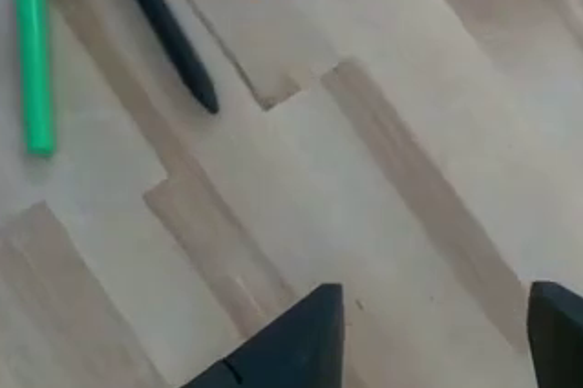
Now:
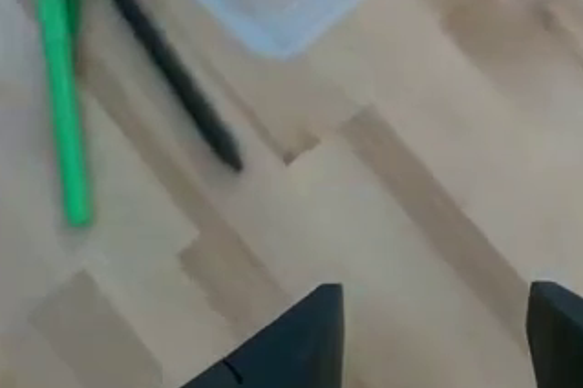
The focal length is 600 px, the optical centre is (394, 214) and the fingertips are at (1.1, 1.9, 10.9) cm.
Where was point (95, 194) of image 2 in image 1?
[60, 123]
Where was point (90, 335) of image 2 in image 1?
[46, 272]
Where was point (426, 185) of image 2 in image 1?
[407, 147]
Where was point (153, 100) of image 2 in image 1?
[128, 30]
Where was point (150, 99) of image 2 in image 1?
[125, 29]
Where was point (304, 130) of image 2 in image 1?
[285, 76]
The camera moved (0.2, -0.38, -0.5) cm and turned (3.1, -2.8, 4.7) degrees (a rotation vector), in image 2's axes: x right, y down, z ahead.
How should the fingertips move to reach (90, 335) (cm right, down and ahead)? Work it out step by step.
Match in image 1: (46, 272)
Lens distortion: small
Without the rotation = (46, 272) rotated by (-3.1, 2.8, -4.7) degrees = (89, 330)
Shift in y = 330 − 335 = -5 px, too small to triangulate
Depth ≈ 23.2 cm
Right of the camera = (x − centre x) × depth ÷ focal length = (90 − 394) × 23.2 ÷ 600 = -11.8 cm
Down from the camera = (y − centre y) × depth ÷ focal length = (335 − 214) × 23.2 ÷ 600 = 4.7 cm
From the fingertips = (right, down, depth) − fingertips = (-11.8, 4.7, 23.2) − (1.1, 1.9, 10.9) = (-12.9, 2.8, 12.3) cm
Between the fingers? no
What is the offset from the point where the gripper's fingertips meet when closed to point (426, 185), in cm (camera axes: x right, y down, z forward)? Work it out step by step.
Match in image 1: (407, 147)
Lens distortion: small
Without the rotation = (407, 147) rotated by (-3.1, 2.8, -4.7) degrees = (432, 178)
Shift in y = 178 − 185 = -7 px, too small to triangulate
Depth ≈ 24.5 cm
Right of the camera = (x − centre x) × depth ÷ focal length = (426 − 394) × 24.5 ÷ 600 = 1.3 cm
Down from the camera = (y − centre y) × depth ÷ focal length = (185 − 214) × 24.5 ÷ 600 = -1.2 cm
From the fingertips = (right, down, depth) − fingertips = (1.3, -1.2, 24.5) − (1.1, 1.9, 10.9) = (0.2, -3.1, 13.6) cm
Between the fingers? no
